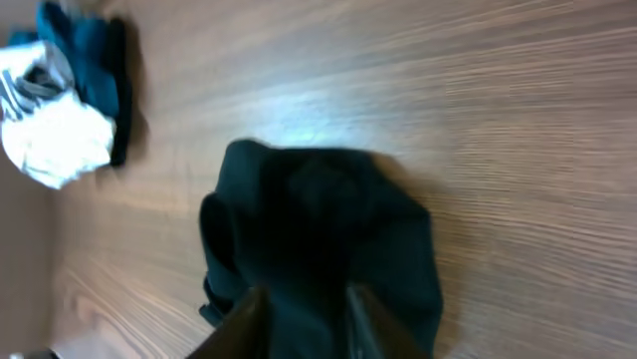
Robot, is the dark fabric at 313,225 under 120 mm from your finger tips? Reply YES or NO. NO.
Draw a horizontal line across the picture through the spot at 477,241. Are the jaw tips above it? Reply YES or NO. NO.
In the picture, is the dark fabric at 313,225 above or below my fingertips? Above.
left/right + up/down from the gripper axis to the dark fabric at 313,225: Left 3 mm, down 73 mm.
